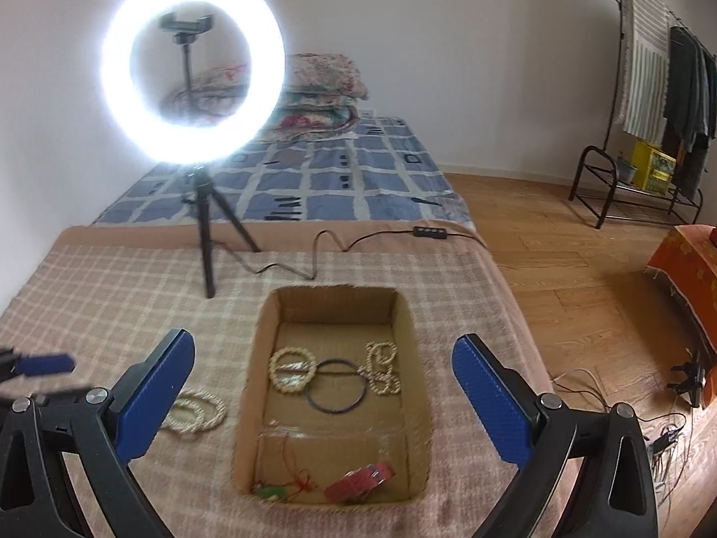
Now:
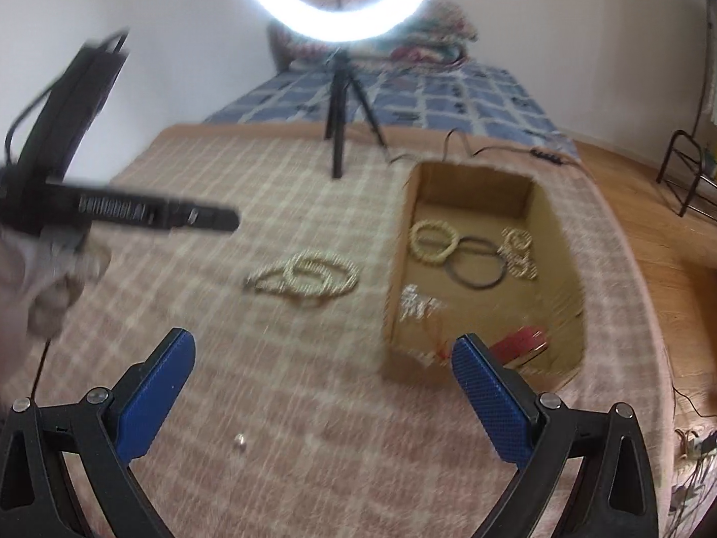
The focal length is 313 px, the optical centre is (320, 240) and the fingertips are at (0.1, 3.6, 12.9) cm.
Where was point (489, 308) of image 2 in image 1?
[348, 431]
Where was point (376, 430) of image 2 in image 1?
out of view
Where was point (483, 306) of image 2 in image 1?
[342, 430]
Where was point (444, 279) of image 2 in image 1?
[305, 407]
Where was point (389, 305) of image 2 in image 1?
[244, 446]
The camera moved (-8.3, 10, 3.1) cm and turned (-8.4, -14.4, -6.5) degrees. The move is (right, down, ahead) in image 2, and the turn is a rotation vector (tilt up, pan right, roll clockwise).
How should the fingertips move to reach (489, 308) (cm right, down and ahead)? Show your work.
Same point in image 1: (348, 431)
Lens distortion: too large to triangulate
Depth by eye ≈ 26.9 cm
Right of the camera ≈ 16.5 cm
Down from the camera ≈ 6.7 cm
Offset = (right, down, depth) - fingertips = (16.5, 6.7, 26.9) - (0.1, 3.6, 12.9) = (16.4, 3.1, 14.0) cm
Would closing now pinch that exact spot? no
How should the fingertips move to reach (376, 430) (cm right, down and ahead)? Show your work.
Same point in image 1: out of view, so can't triangulate
Depth by eye ≈ 20.6 cm
Right of the camera ≈ 4.3 cm
Down from the camera ≈ 14.6 cm
Offset = (right, down, depth) - fingertips = (4.3, 14.6, 20.6) - (0.1, 3.6, 12.9) = (4.2, 11.0, 7.7) cm
Would closing now pinch that exact spot? no
